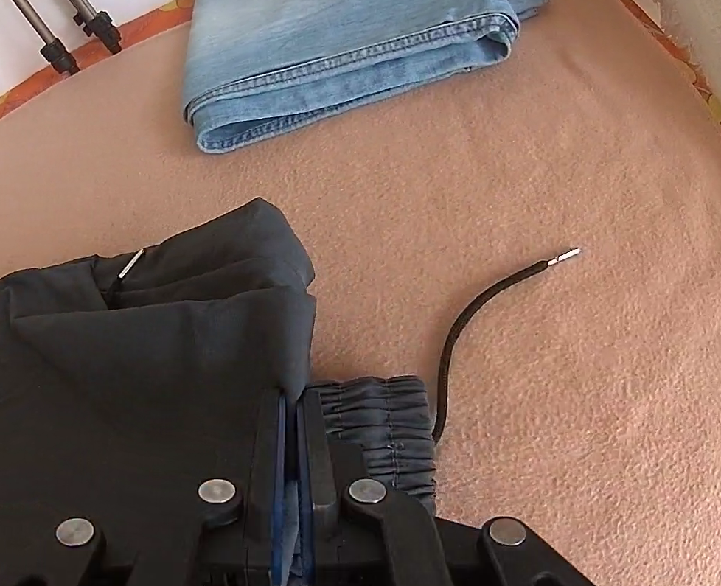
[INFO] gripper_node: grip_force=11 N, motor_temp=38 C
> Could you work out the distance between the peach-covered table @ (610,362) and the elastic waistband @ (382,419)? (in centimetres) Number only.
11.2
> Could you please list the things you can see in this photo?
I can see a dark garment with a gathered elastic edge and a cord, folded blue denim, a peach-coloured cloth, black gripper jaws, and some dark poles at the top left.
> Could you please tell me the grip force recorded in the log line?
11 N
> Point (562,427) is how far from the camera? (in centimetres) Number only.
18.0
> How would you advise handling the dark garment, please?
Grip the fabric gently, avoiding the loose cord.
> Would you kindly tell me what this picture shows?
A black gripper is at a dark, cord-fitted garment lying on a peach-coloured cloth, with a folded piece of light blue denim behind it.
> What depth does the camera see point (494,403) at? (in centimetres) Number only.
19.0
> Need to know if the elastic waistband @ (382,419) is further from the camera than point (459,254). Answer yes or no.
no
